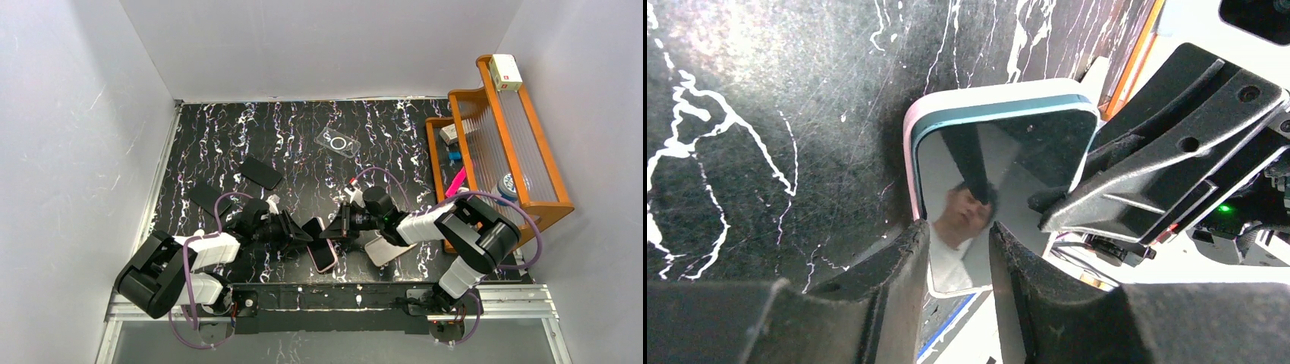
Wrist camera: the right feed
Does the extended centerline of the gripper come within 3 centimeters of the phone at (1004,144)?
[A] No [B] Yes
A
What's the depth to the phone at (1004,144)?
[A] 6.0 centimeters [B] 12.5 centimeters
B
